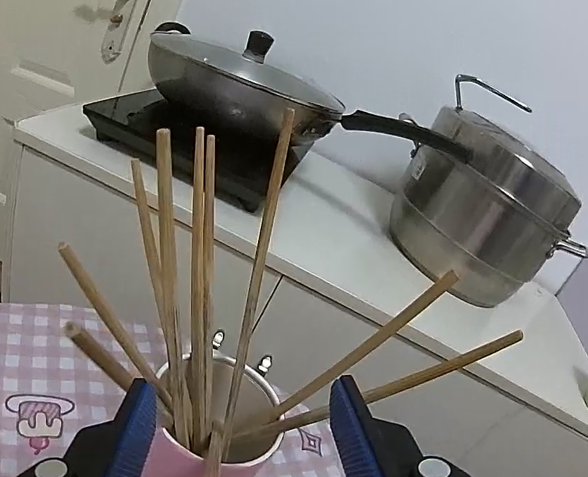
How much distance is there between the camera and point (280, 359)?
538 millimetres

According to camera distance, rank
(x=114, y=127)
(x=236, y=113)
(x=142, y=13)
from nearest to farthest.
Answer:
(x=114, y=127) → (x=236, y=113) → (x=142, y=13)

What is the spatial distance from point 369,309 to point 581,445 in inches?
17.04

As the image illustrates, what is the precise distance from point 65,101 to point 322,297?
885 millimetres

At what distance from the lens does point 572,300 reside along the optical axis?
86.7cm

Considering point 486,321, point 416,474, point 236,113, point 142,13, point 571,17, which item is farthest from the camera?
point 142,13

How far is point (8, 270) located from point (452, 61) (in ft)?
2.947

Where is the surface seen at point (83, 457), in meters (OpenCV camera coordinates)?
(-0.044, 0.046, 0.077)

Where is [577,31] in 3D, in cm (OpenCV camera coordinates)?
(61.8, -45.3, 71.2)

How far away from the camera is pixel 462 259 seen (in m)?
0.596

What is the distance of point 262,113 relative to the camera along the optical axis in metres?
0.554

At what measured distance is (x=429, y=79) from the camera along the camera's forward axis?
0.828 metres

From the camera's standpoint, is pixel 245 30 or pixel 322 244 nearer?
pixel 322 244

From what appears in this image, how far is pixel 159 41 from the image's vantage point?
1.820ft

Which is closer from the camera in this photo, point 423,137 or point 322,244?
point 423,137

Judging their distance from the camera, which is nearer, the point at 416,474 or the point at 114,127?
the point at 416,474

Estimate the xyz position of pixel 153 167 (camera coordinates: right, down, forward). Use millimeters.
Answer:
(-178, -94, 536)

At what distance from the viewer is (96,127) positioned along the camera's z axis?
51.3 centimetres

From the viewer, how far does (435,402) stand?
522mm

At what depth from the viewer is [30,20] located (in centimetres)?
89.7

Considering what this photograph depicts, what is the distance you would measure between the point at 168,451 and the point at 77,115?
0.548 metres

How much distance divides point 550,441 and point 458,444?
0.152 m

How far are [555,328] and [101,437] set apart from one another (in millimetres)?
883
